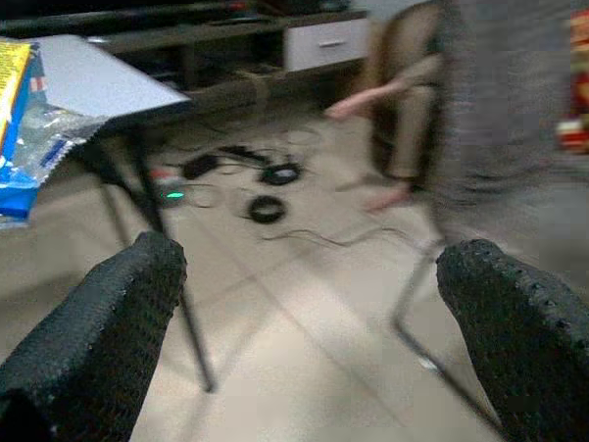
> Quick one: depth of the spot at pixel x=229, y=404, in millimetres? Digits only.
887
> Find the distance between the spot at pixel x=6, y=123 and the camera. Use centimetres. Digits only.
19.0
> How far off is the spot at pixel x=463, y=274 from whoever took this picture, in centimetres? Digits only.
9.1
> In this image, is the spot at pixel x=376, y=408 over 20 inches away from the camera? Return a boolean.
true
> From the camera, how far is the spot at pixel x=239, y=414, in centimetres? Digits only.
87.1
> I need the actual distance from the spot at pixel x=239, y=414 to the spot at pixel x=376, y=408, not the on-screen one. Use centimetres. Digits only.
30.2
